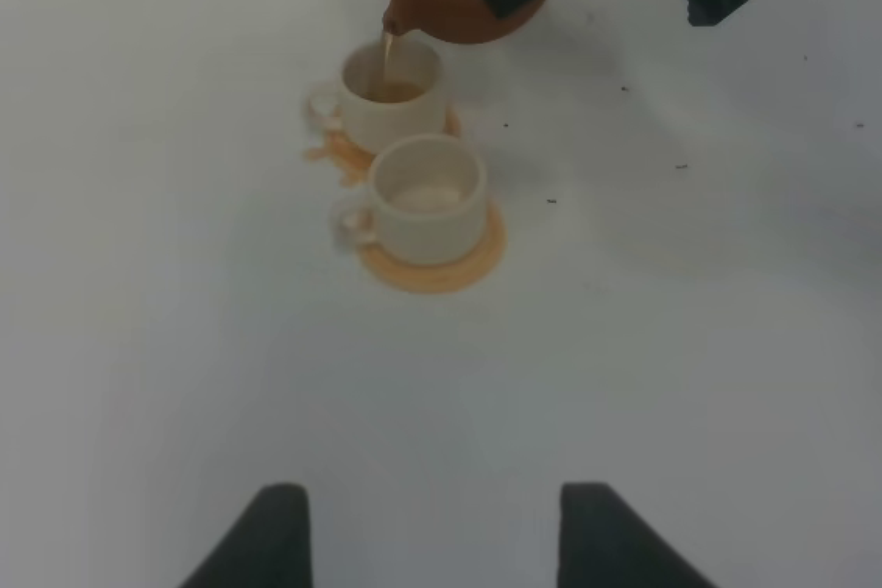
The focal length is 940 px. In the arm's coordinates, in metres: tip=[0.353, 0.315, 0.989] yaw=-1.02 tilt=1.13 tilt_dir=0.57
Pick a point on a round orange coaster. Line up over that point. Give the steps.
Round orange coaster: pixel (448, 278)
Where the gripper would land: below the image
Error right in the image ≈ 0.003 m
Error up in the image ≈ 0.181 m
Image right, in the arm's axes = (cos(yaw), sin(yaw)) = (cos(-1.02), sin(-1.02)) = (0.523, -0.852)
Image up, in the arm's axes = (-sin(yaw), cos(yaw)) = (0.852, 0.523)
Move = error right × image right + error up × image up = 0.003 × (0.523, -0.852) + 0.181 × (0.852, 0.523) = (0.156, 0.092) m
Target = tip + move = (0.353, 0.315) + (0.156, 0.092) = (0.509, 0.407) m
Length of the move = √(0.156² + 0.092²) = 0.181 m
Lined up to begin with (within 0.02 m)? 0.181 ≥ 0.02, so no
